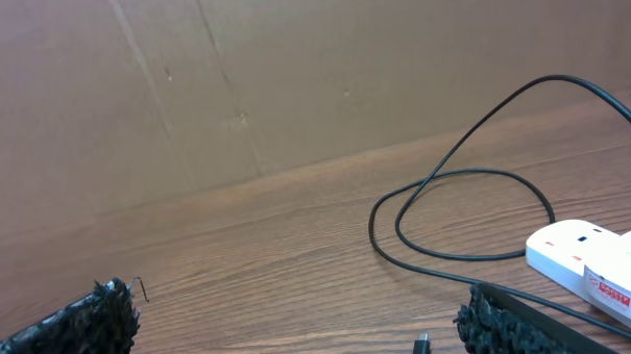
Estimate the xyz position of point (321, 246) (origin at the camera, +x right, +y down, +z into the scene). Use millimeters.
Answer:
(7, 85, 414)

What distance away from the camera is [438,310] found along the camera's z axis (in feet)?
0.962

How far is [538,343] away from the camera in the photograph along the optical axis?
2.72 inches

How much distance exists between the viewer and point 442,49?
55.0cm

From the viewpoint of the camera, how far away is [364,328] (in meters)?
0.297

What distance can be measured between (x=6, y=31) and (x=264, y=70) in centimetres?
45.4

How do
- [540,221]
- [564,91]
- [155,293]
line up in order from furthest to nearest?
[564,91] → [155,293] → [540,221]

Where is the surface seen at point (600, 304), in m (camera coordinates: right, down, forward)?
(0.206, 0.093, 0.250)

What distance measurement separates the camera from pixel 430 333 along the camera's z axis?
277mm

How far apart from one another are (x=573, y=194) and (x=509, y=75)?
0.265m

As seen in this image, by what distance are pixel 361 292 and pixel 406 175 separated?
22.9cm

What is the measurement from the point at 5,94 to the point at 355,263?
718 mm

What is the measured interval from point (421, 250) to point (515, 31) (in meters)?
0.405

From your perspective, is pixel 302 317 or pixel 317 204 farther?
pixel 317 204

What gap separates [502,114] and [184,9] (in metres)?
0.561

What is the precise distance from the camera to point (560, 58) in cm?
54.6

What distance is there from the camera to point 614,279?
8.90 inches

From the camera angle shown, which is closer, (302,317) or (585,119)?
(302,317)

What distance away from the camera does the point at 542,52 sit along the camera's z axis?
544mm

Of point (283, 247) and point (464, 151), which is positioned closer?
point (283, 247)

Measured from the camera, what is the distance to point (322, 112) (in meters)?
0.603

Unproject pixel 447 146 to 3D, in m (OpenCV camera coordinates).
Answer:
(0.215, -0.050, 0.555)

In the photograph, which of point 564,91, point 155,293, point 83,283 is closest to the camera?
point 155,293
